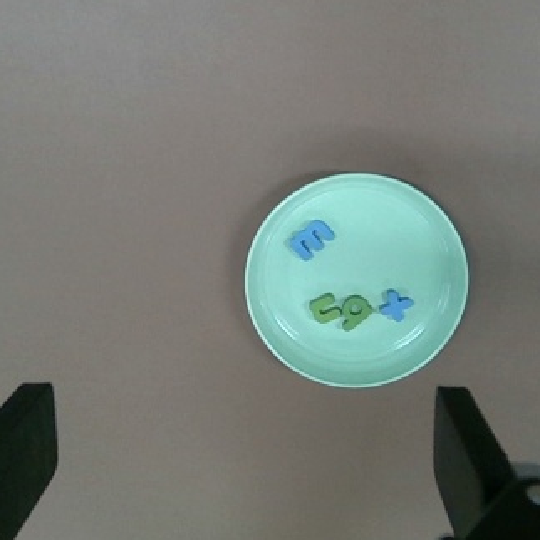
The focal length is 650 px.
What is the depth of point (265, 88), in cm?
58.3
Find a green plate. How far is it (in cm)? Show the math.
Pixel: (356, 262)
Edges: (245, 280), (467, 280)
Apparent size = 467 - 245 = 222 px
Physical size ≈ 19.9 cm
Depth = focal length × physical size / apparent size = 650 × 19.9 / 222 = 58.3 cm
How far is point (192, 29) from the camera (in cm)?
57.5
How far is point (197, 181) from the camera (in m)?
0.59
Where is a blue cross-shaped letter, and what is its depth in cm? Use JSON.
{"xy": [398, 304], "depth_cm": 60.1}
